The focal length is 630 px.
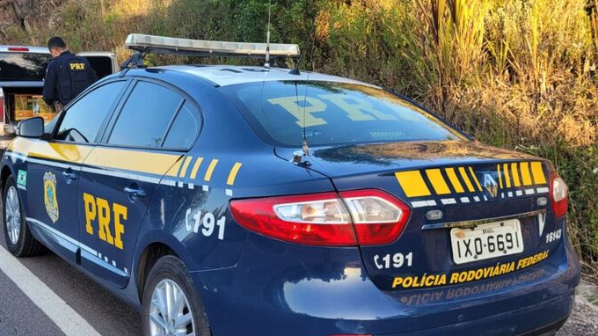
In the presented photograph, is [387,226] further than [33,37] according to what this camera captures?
No

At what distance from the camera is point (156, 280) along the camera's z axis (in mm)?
2982

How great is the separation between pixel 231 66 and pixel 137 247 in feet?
4.61

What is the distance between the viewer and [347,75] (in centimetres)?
835

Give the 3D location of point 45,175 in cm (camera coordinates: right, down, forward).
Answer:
(-178, 5, 429)

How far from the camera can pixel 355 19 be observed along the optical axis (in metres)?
8.33

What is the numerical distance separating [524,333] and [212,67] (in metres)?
2.23

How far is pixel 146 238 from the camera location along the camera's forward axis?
3028mm

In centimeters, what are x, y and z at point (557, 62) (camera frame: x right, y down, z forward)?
(252, -104, 641)

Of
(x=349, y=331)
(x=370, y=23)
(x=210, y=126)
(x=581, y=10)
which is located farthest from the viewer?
(x=370, y=23)

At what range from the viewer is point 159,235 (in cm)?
291

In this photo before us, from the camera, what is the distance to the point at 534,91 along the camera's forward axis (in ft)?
20.8

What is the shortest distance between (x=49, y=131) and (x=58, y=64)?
11.1ft

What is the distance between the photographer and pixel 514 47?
6.62m

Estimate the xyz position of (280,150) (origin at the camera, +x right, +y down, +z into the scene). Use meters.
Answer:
(-0.08, -0.07, 2.72)

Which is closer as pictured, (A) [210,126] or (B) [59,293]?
(A) [210,126]

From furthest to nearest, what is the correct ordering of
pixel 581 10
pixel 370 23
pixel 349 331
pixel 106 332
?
pixel 370 23
pixel 581 10
pixel 106 332
pixel 349 331

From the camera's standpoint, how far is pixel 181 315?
285cm

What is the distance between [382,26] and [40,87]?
4620 mm

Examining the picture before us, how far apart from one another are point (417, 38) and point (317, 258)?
211 inches

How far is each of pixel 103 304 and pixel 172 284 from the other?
1.39 metres

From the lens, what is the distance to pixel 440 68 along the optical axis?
6.96 meters
